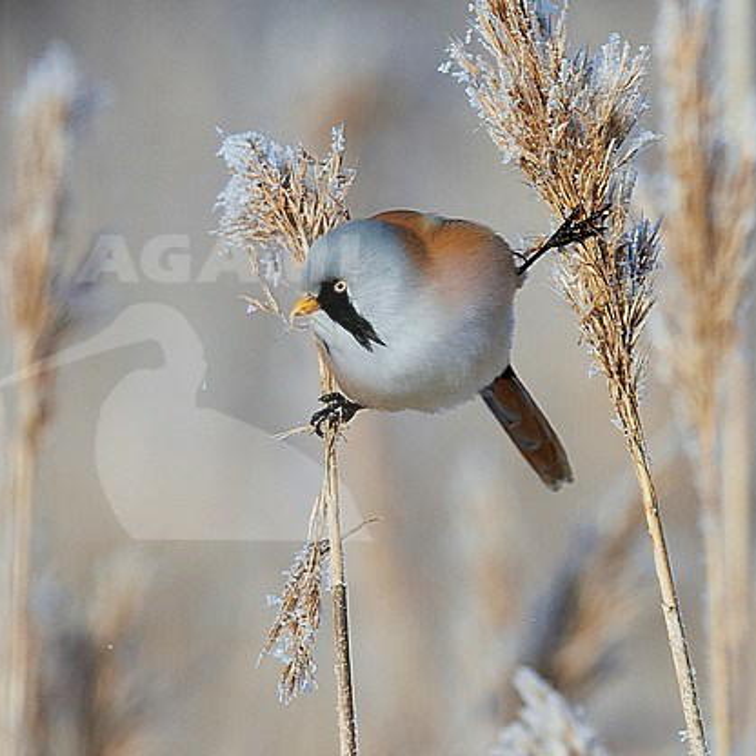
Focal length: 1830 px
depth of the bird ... 49.1 centimetres
